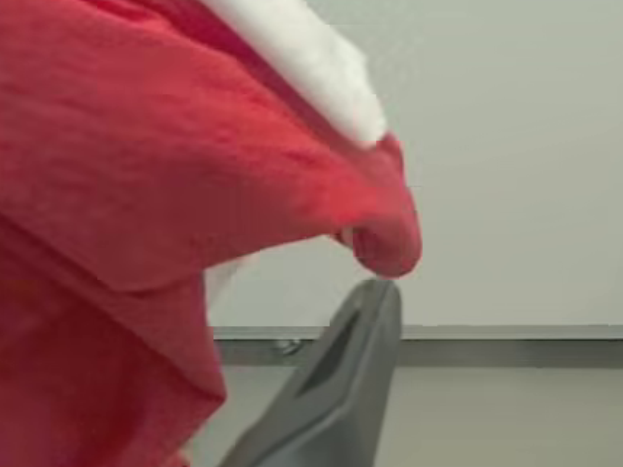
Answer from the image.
Where along the depth axis is the spot at (462, 161), counting from the camera?
(A) 122.9 cm (B) 29.8 cm (C) 47.8 cm (D) 76.7 cm
-> (D)
Looking at this photo, what's the depth of the spot at (554, 392)?
(A) 82.5 cm (B) 340.3 cm (C) 212.2 cm (D) 132.3 cm
-> (A)
The spot at (333, 274) or the spot at (503, 231): which one is farther away from the camera?
(A) the spot at (503, 231) (B) the spot at (333, 274)
-> (B)
How far away does the spot at (471, 83) sit from the point where this was shot?
(A) 44.2 cm (B) 72.3 cm (C) 118.3 cm
-> (B)
